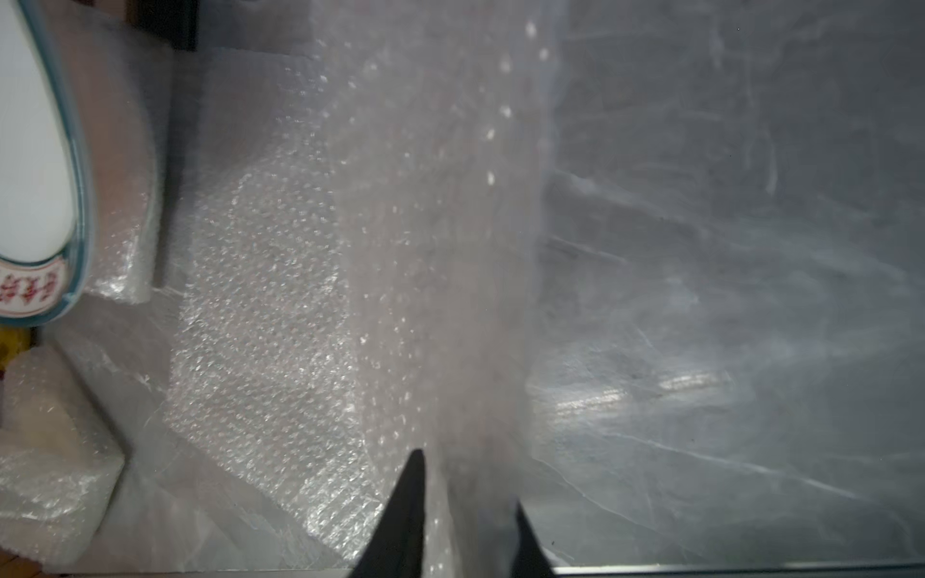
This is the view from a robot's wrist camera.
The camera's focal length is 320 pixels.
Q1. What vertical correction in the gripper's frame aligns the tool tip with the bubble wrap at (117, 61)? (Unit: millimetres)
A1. 117 mm up

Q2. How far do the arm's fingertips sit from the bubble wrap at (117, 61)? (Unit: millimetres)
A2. 342 mm

